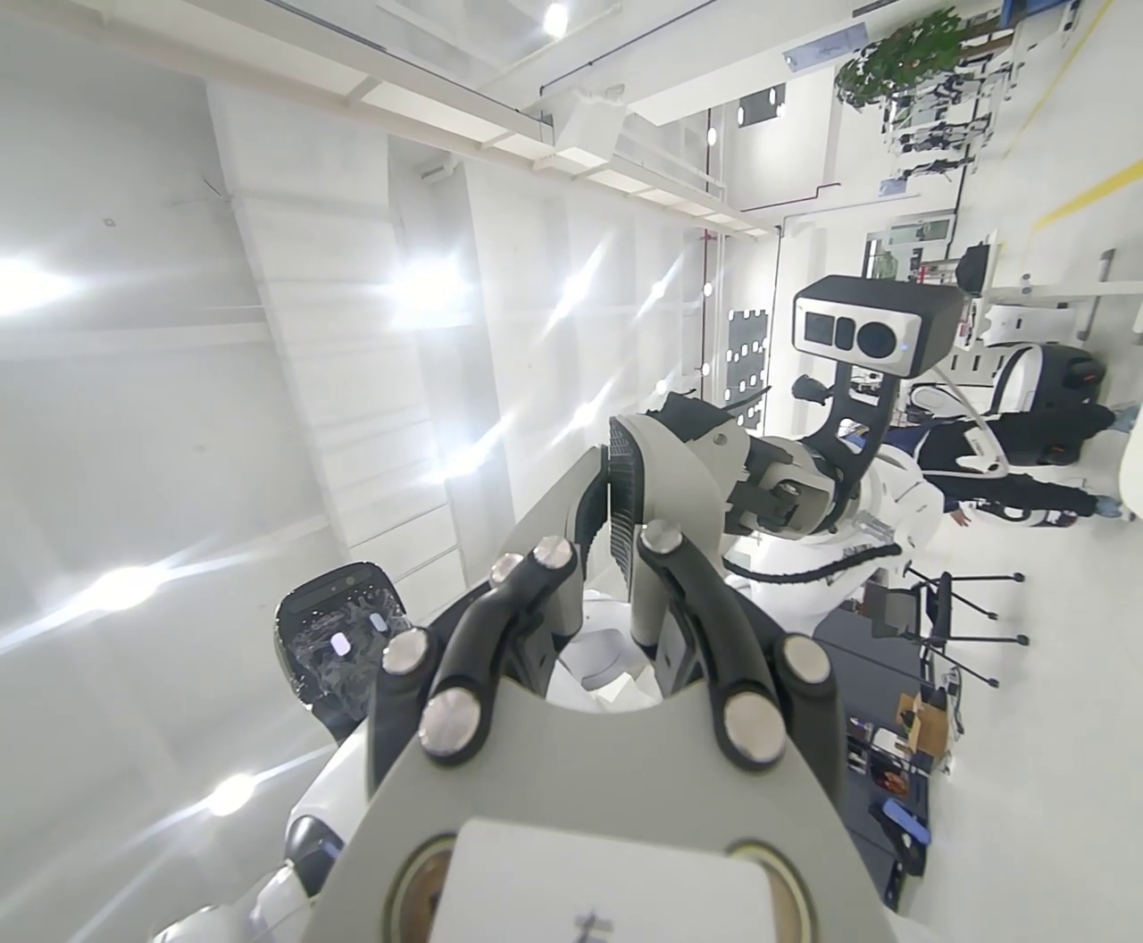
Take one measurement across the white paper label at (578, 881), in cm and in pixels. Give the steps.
Actual size ≈ 3.9 cm
Opposite edges: (446, 881), (768, 881)
Size in the image = 768 − 446 = 322 px
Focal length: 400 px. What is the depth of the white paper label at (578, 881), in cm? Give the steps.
Distance = focal length × actual size / size in the image = 400 × 3.9 / 322 = 4.8 cm
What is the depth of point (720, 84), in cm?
262.2
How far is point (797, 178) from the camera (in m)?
5.921
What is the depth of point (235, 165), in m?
2.255
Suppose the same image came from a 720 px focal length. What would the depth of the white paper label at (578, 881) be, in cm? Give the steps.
Distance = focal length × actual size / size in the image = 720 × 3.9 / 322 = 8.7 cm
